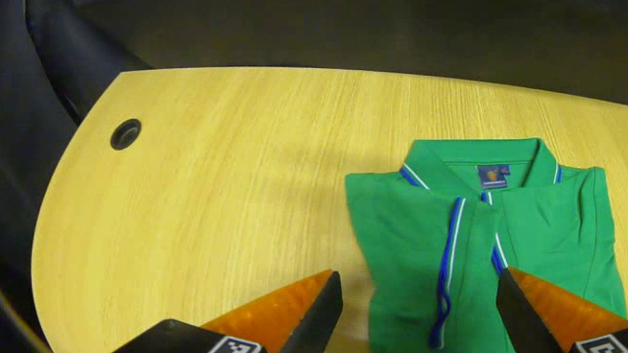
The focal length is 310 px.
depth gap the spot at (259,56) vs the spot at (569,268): 182 mm
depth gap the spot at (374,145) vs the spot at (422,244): 71 mm
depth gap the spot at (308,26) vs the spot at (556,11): 117 mm
